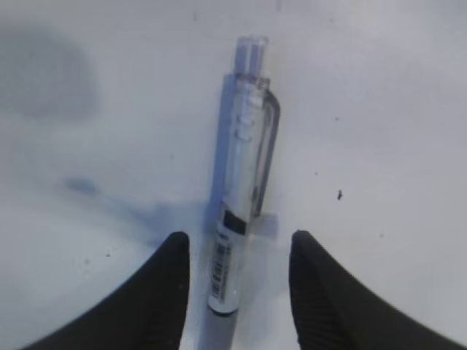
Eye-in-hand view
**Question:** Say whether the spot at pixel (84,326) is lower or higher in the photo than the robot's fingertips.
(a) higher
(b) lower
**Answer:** b

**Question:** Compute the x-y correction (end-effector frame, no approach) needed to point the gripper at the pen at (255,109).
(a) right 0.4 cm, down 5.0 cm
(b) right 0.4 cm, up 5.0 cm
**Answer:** b

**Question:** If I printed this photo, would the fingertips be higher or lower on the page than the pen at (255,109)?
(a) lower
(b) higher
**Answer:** a

